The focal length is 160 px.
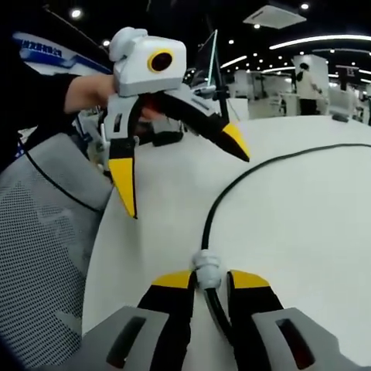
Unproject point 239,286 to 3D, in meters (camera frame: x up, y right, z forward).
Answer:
(-0.059, 0.030, 0.077)

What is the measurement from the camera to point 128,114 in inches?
6.09

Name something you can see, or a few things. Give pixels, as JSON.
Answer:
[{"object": "small white plastic cable gland", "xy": [207, 267]}, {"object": "long black cable", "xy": [213, 204]}]

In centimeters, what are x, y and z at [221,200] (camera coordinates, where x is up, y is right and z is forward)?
(-1.9, 4.4, 19.9)

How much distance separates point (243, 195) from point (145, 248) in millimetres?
134

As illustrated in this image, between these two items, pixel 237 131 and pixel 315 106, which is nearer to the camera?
pixel 237 131

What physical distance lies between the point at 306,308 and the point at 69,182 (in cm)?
33.5

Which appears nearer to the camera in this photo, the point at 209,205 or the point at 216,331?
the point at 216,331

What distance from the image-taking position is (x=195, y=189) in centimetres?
23.3

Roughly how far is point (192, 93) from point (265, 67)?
614.8 centimetres

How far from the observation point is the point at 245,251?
0.421 feet

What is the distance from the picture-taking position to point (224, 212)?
0.180 m

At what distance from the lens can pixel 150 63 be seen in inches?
4.92

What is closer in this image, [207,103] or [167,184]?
[207,103]

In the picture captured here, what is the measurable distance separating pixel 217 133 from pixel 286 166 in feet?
0.462

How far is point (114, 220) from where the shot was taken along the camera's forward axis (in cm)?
21.5

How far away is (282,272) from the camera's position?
0.099m

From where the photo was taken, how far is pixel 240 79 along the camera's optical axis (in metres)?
4.579
